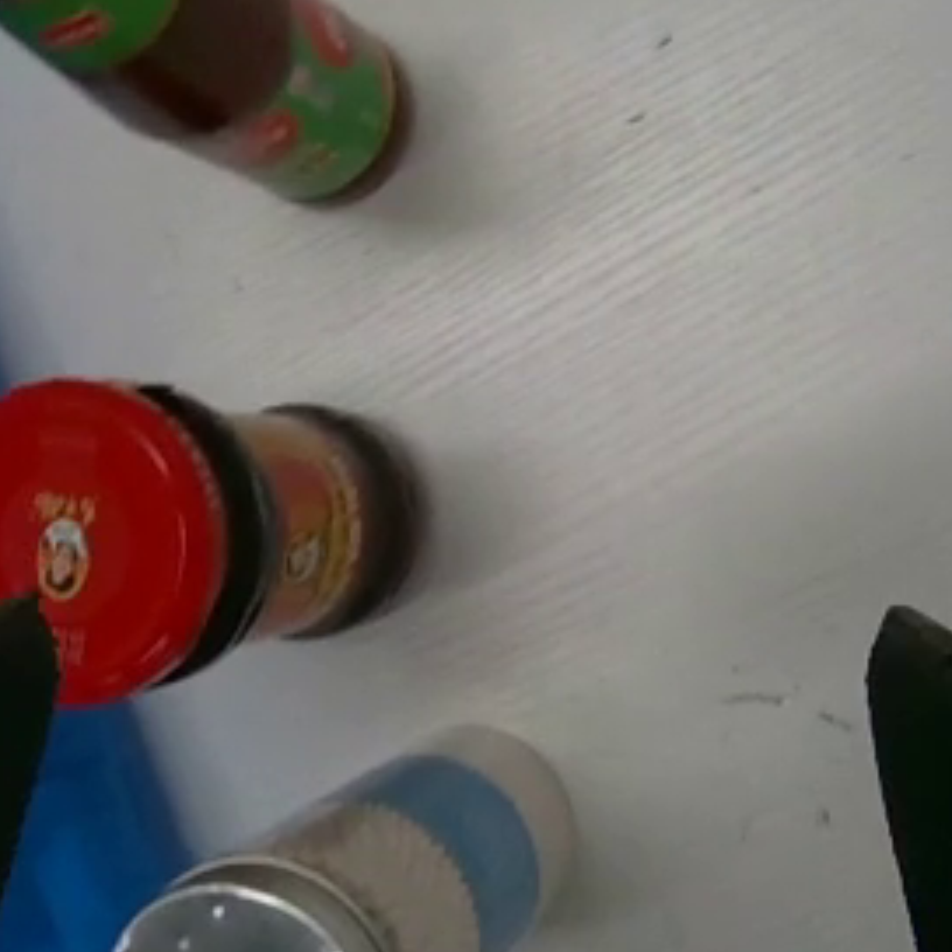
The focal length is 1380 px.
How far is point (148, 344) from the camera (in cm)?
41.5
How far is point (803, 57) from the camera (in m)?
0.36
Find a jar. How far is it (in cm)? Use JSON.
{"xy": [176, 530], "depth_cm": 26.5}
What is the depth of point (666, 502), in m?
0.37
